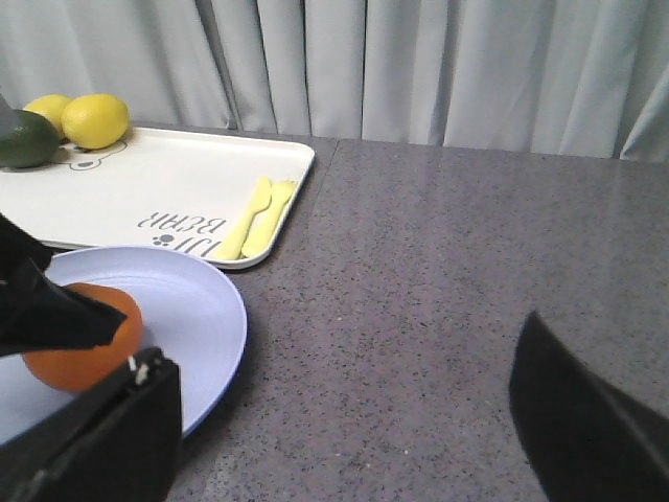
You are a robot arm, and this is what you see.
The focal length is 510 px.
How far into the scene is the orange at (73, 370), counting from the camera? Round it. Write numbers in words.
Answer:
thirteen inches
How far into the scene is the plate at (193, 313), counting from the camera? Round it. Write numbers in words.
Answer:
sixteen inches
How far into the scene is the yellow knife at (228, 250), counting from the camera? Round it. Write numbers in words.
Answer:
nineteen inches
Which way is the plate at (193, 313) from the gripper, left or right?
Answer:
left
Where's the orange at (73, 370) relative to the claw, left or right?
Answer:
left
